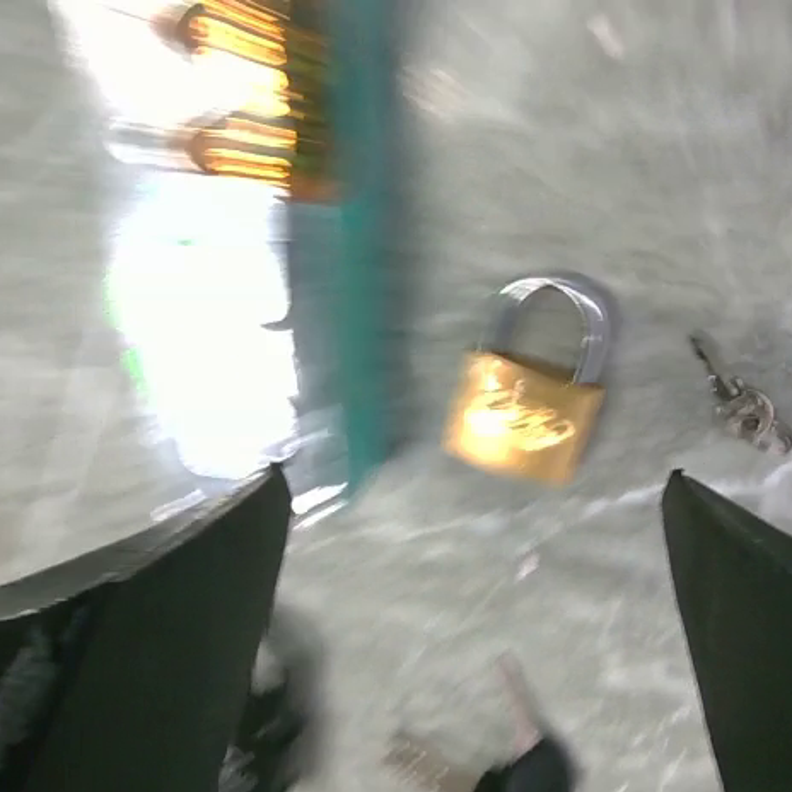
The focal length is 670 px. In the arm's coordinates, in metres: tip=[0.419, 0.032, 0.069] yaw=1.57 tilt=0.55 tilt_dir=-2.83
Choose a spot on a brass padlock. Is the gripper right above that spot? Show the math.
Brass padlock: pixel (524, 390)
Going straight down, the gripper lands at: (505, 426)
Gap right in the picture ≈ 0.005 m
Gap up in the picture ≈ 0.010 m
Picture right, in the arm's axes = (cos(yaw), sin(yaw)) = (cos(1.57), sin(1.57)) = (0.001, 1.000)
Picture up, in the arm's axes = (-sin(yaw), cos(yaw)) = (-1.000, 0.001)
Move = gap right × picture right + gap up × picture up = 0.005 × (0.001, 1.000) + 0.010 × (-1.000, 0.001) = (-0.010, 0.005) m
New position = tip + move = (0.419, 0.032) + (-0.010, 0.005) = (0.409, 0.037) m
Length of the move = √((-0.010)² + 0.005²) = 0.011 m
Lined up (within 0.02 m)? 0.011 < 0.02, so yes
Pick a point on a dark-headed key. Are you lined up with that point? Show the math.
Dark-headed key: pixel (519, 782)
Going straight down, the gripper lands at: (505, 426)
Gap right in the picture ≈ 0.003 m
Gap up in the picture ≈ -0.142 m
Picture right, in the arm's axes = (cos(yaw), sin(yaw)) = (cos(1.57), sin(1.57)) = (0.001, 1.000)
Picture up, in the arm's axes = (-sin(yaw), cos(yaw)) = (-1.000, 0.001)
Move = gap right × picture right + gap up × picture up = 0.003 × (0.001, 1.000) + (-0.142) × (-1.000, 0.001) = (0.142, 0.003) m
New position = tip + move = (0.419, 0.032) + (0.142, 0.003) = (0.561, 0.035) m
Length of the move = √(0.142² + 0.003²) = 0.142 m
Lined up (within 0.02 m)? 0.142 ≥ 0.02, so no
